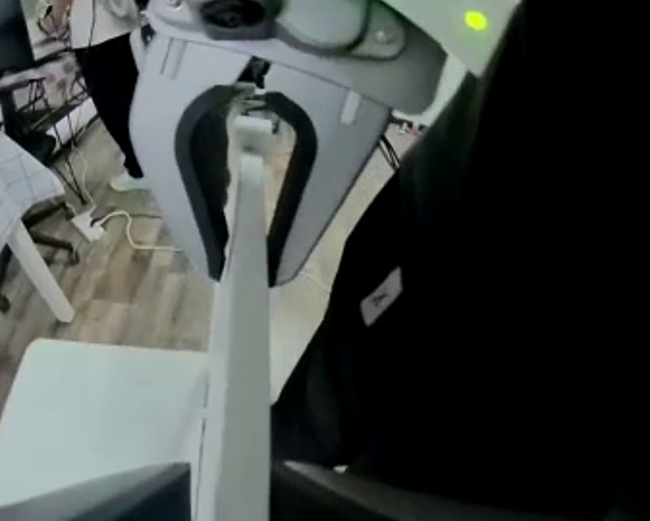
depth at the surface at x=128, y=182:
1365 millimetres.
the surface at x=43, y=319 distance to camera:
732 millimetres.
the surface at x=6, y=263 distance to camera:
758 millimetres.
the surface at x=294, y=342 observed depth:
1053 millimetres.
